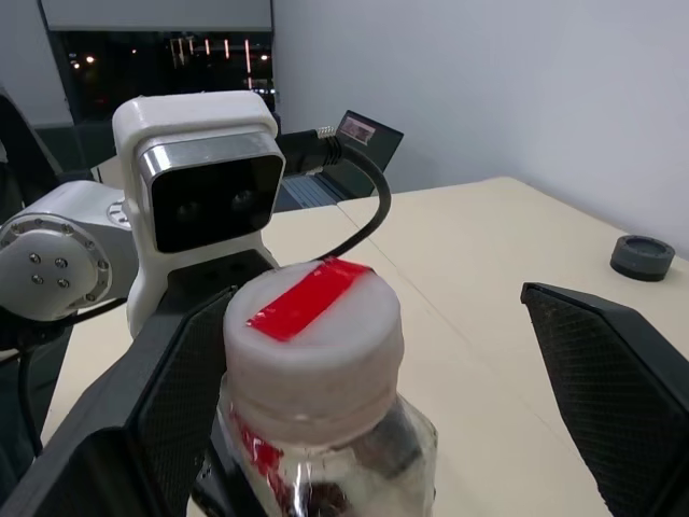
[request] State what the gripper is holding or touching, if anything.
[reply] Not gripping anything; a clear bottle is between its open jaws
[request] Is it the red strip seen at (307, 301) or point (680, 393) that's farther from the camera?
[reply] red strip seen at (307, 301)
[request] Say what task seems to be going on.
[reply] Seemingly grasping or releasing a capped bottle
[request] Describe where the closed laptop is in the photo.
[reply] The laptop is open, not closed; it's at the back of the table
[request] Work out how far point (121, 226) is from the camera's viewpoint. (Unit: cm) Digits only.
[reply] 20.4
